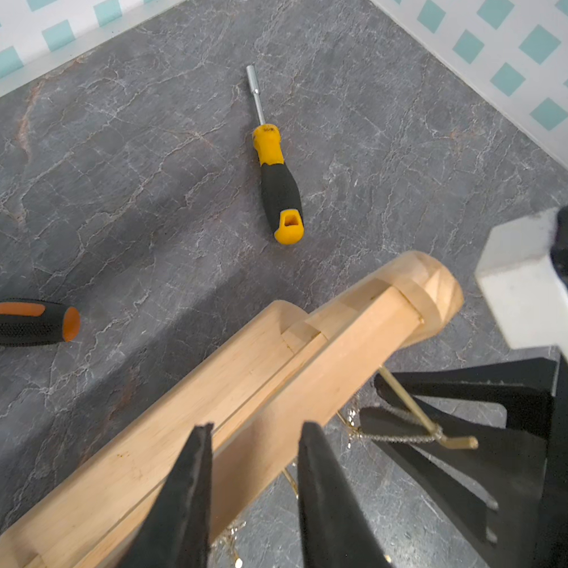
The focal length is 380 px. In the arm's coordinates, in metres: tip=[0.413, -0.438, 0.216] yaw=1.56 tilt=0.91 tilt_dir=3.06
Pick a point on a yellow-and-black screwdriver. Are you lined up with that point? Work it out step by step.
Yellow-and-black screwdriver: at (280, 195)
Spot straight below the gripper: (248, 447)
Offset right in the image ≈ 0.039 m
Offset up in the image ≈ 0.171 m
Image right, in the arm's axes = (cos(yaw), sin(yaw)) = (cos(1.56), sin(1.56)) = (0.011, 1.000)
Image up, in the arm's axes = (-sin(yaw), cos(yaw)) = (-1.000, 0.011)
Move = offset right × image right + offset up × image up = 0.039 × (0.011, 1.000) + 0.171 × (-1.000, 0.011) = (-0.171, 0.041) m
Goal = tip + move = (0.413, -0.438) + (-0.171, 0.041) = (0.242, -0.397) m
Distance to move = √((-0.171)² + 0.041²) = 0.176 m
Lined up (within 0.02 m)? 0.176 ≥ 0.02, so no
